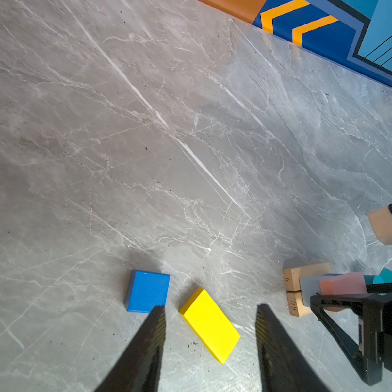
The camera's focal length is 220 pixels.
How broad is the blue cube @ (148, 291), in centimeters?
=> 3.3 cm.
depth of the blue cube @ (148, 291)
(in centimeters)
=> 18.4 cm.
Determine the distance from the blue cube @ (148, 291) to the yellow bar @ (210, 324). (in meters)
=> 0.073 m.
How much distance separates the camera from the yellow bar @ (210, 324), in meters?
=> 0.213 m.
